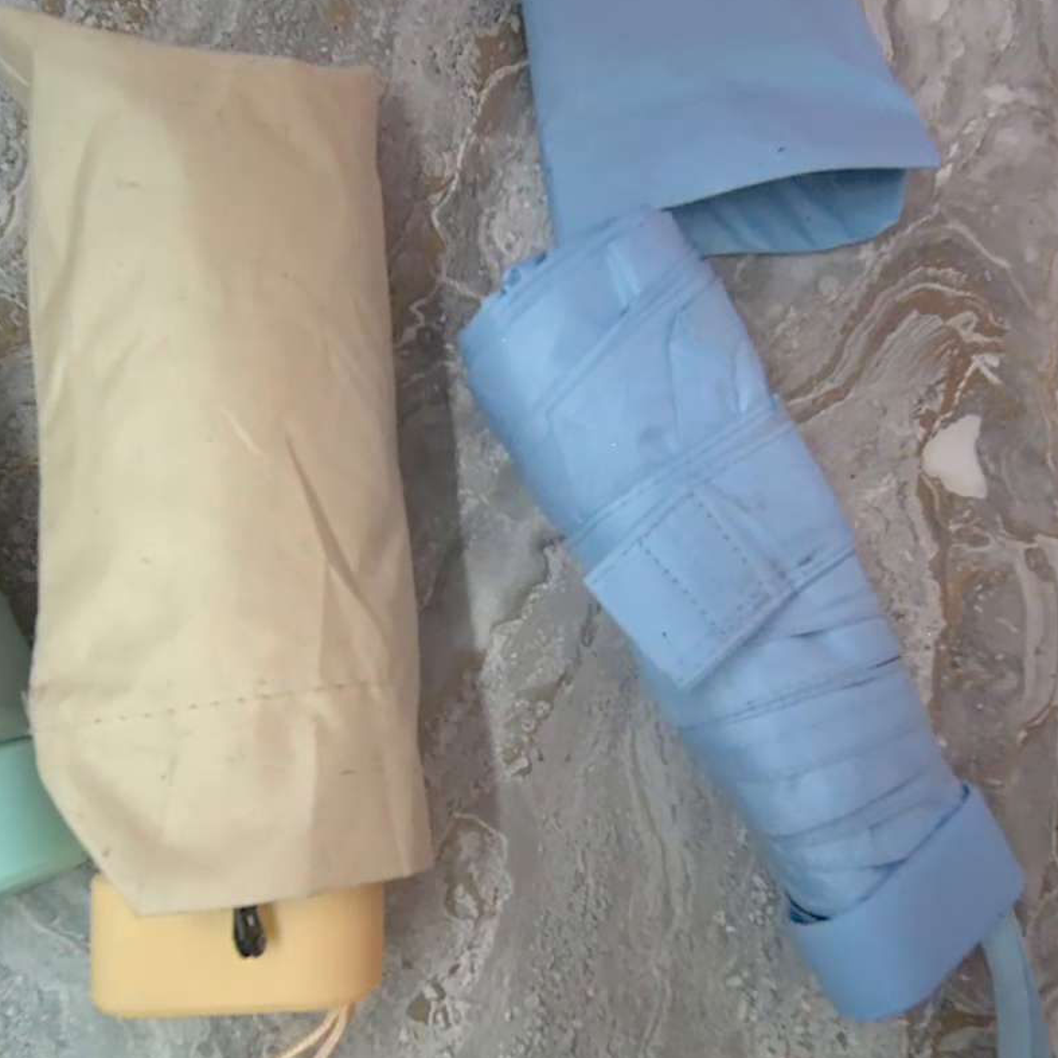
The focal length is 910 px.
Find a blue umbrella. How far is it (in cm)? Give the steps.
Location: (613, 369)
Edge pixels: (717, 780), (905, 671)
Size in pixels = sqrt((905 - 717)**2 + (780 - 671)**2) = 217 px
Actual size ~ 4.5 cm
Distance = focal length * actual size / size in pixels = 910 * 4.5 / 217 = 18.9 cm
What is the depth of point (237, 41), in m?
0.220
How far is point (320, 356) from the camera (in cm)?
17.2
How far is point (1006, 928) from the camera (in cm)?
20.6
